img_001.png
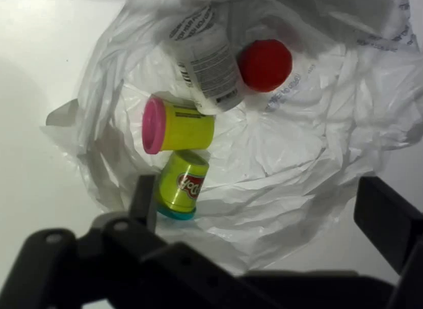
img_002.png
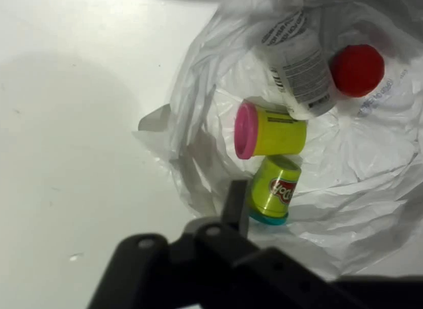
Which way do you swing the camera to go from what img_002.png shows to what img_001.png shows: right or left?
right
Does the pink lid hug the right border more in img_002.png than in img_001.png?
yes
